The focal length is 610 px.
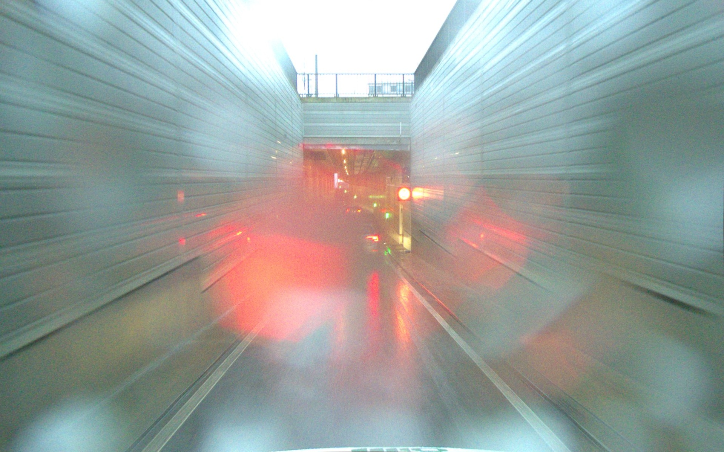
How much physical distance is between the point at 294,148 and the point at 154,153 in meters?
16.2

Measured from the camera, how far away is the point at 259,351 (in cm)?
745

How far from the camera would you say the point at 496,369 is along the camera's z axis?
665 centimetres

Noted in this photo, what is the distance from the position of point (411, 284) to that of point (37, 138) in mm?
12385

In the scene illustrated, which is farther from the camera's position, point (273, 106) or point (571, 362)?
point (273, 106)

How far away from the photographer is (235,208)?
11030mm

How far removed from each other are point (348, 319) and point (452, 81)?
8713 millimetres

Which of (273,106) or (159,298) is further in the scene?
(273,106)

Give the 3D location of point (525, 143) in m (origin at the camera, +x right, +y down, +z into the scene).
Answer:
(2.45, -1.18, 9.48)

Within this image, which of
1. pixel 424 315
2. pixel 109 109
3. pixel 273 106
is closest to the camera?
pixel 109 109

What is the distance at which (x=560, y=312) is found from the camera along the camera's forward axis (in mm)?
8086

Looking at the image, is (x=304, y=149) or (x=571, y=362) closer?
(x=571, y=362)

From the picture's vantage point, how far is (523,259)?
9735mm

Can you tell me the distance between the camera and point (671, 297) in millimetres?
5385

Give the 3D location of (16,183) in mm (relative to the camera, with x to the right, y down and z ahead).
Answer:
(-2172, -229, 3760)

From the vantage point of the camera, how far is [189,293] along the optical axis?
7.97 metres

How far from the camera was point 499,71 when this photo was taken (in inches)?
445

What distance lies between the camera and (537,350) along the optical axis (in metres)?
7.61

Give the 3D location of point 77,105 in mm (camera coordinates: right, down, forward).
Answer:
(-2203, -845, 4623)

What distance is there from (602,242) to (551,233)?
177cm

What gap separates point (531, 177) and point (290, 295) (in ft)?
19.7

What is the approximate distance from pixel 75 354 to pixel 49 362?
39cm

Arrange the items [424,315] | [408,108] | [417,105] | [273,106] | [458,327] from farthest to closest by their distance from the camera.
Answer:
[408,108] → [417,105] → [273,106] → [424,315] → [458,327]
